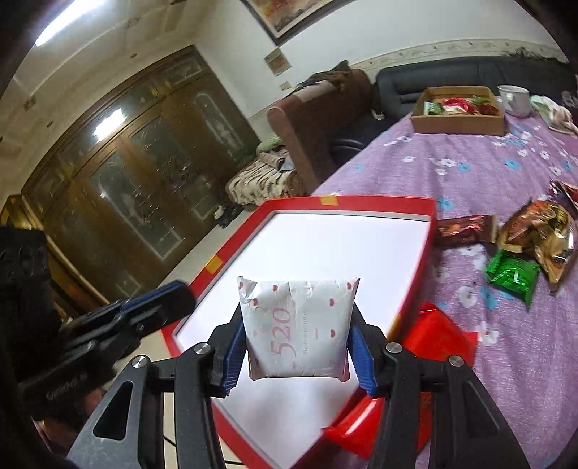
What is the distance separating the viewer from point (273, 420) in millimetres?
131

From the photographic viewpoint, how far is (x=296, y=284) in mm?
97

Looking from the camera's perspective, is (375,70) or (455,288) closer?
(455,288)

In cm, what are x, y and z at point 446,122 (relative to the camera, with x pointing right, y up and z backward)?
(28.2, 23.6, -29.2)

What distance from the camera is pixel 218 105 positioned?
8.468ft

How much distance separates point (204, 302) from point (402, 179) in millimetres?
329

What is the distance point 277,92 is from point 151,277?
289.0 centimetres

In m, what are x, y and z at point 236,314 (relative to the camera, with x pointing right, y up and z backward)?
(-0.029, -0.032, -0.103)

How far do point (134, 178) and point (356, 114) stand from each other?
2.621 m

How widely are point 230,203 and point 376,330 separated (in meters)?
2.962

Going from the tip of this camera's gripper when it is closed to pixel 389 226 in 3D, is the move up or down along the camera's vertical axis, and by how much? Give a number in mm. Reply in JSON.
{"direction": "up", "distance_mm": 60}

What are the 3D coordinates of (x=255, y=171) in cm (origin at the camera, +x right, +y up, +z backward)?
(-43.0, 83.5, -228.3)

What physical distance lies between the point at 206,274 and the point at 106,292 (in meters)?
3.086

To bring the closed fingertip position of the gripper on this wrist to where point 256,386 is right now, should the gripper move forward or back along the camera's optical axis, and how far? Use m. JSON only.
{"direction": "forward", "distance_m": 0.031}

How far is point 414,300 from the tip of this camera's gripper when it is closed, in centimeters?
9.3

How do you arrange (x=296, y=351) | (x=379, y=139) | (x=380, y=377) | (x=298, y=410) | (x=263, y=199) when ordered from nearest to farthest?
1. (x=380, y=377)
2. (x=296, y=351)
3. (x=298, y=410)
4. (x=379, y=139)
5. (x=263, y=199)

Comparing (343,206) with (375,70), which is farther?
(375,70)

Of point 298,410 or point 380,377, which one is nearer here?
point 380,377

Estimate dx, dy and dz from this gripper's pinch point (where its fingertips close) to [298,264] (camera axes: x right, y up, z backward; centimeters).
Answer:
(0.3, 1.8, -11.9)

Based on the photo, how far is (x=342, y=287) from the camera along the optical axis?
9.7 centimetres

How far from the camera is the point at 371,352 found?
0.241ft

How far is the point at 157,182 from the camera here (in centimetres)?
238.9

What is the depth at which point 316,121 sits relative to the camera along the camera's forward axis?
121.4 centimetres

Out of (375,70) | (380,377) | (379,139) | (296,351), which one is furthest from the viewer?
(375,70)

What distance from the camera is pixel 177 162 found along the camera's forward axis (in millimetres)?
2482

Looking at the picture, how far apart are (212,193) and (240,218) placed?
66.5 centimetres

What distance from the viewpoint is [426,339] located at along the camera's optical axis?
0.103m
